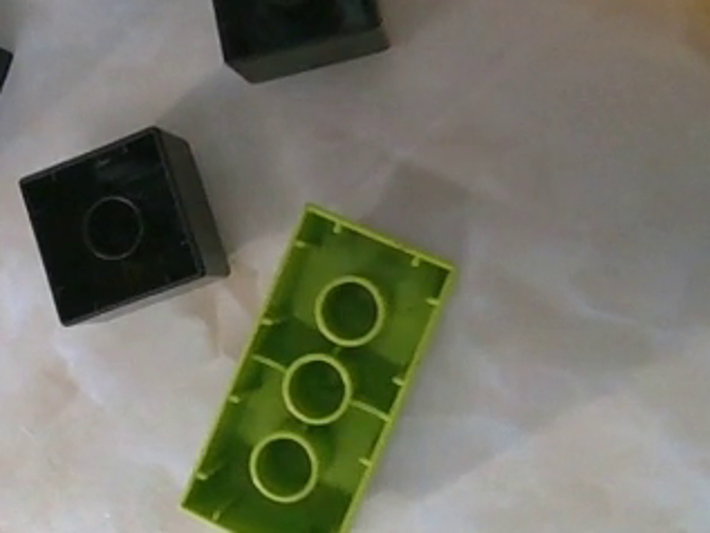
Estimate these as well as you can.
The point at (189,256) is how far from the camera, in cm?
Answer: 17.2 cm
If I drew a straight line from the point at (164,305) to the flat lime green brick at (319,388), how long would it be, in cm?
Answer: 4.4 cm
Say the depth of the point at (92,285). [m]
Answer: 0.174 m
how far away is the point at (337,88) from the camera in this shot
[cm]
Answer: 19.1 cm
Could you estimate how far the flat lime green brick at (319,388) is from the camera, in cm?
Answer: 17.5 cm
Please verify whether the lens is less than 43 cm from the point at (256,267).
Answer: Yes
